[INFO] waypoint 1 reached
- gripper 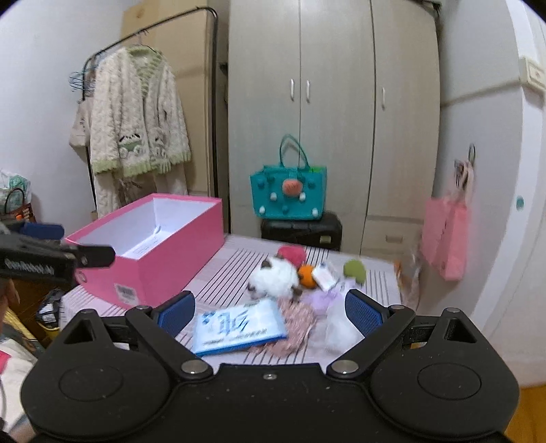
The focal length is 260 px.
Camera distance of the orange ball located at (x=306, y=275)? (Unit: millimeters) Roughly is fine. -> 408 mm
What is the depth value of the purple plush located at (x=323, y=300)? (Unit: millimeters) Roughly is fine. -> 361 mm
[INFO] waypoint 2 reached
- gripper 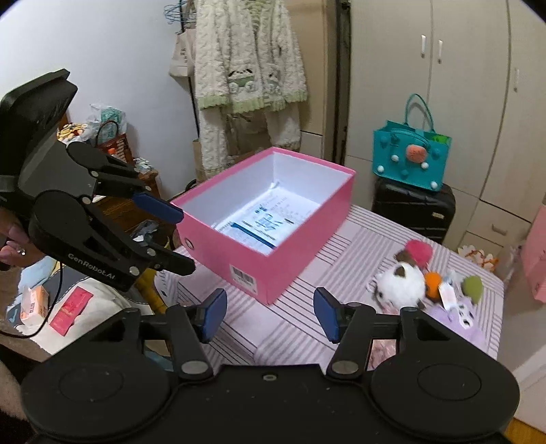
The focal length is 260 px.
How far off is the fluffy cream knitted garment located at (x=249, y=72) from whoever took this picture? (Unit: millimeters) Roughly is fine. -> 870 mm
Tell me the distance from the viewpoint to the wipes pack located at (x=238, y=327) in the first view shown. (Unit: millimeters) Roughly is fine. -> 308 mm
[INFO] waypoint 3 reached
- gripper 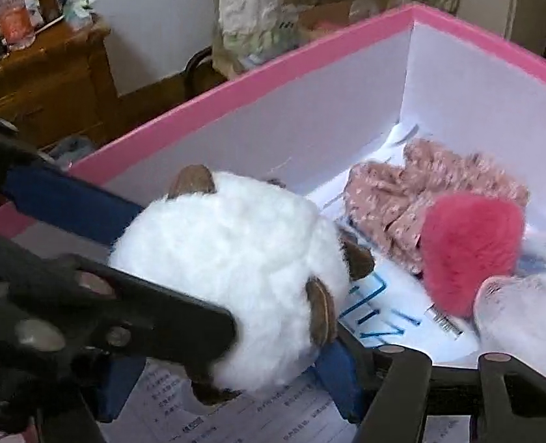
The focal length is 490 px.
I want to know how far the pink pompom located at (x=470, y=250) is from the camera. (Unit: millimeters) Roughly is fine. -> 213 mm
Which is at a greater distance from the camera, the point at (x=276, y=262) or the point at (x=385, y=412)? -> the point at (x=276, y=262)
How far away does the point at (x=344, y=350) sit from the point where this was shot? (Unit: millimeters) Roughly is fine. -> 124 mm
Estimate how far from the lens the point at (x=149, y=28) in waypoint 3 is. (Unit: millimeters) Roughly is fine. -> 1281 mm
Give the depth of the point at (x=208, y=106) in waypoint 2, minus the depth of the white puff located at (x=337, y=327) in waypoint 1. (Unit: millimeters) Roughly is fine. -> 574 mm
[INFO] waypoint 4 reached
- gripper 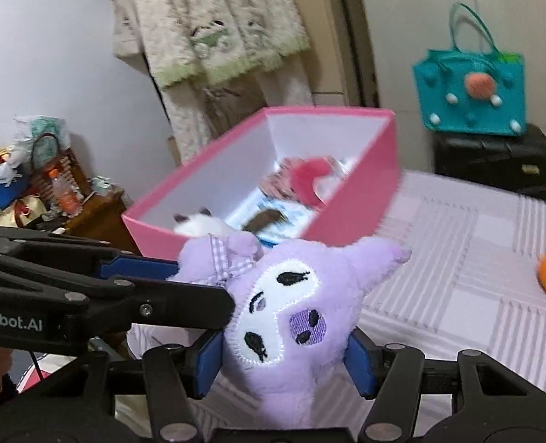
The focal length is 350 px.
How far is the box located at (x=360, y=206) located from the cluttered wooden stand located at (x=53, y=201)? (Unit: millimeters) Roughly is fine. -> 1076 mm
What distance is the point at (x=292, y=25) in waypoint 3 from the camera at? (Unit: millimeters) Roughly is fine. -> 966 mm
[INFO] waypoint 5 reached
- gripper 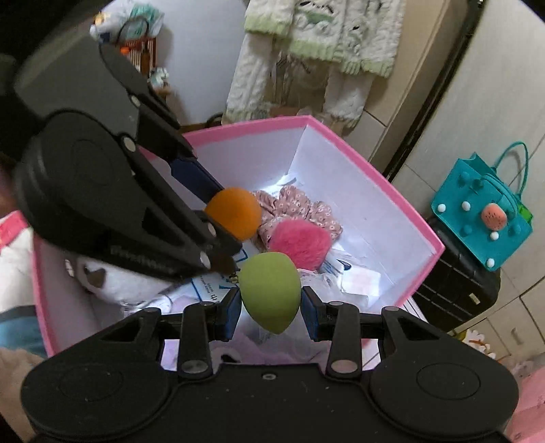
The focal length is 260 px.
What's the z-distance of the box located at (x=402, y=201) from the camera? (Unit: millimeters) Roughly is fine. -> 208 mm
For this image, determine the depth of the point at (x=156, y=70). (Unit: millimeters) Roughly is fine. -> 789 mm
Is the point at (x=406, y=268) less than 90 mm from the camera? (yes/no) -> no
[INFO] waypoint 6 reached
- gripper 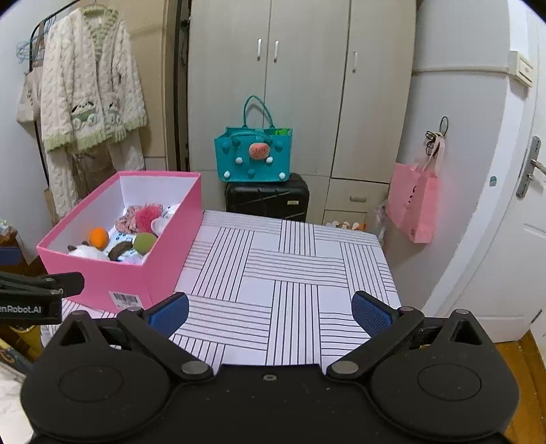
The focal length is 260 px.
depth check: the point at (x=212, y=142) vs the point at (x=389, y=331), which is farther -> the point at (x=212, y=142)
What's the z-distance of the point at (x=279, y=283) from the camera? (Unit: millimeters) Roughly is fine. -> 403 mm
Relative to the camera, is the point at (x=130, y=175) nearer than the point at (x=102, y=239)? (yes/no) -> no
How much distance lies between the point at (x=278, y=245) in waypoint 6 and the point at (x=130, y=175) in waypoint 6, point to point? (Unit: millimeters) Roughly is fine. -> 347 mm
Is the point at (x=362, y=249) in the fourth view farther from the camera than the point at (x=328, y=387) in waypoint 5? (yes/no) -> yes
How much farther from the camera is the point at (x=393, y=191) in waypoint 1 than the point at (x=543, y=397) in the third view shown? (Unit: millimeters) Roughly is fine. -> 1043 mm
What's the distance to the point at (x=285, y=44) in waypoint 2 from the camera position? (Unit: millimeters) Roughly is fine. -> 902 mm
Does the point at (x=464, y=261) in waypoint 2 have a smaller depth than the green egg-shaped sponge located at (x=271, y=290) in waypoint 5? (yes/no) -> no
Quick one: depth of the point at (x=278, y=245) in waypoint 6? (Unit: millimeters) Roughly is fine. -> 488 mm
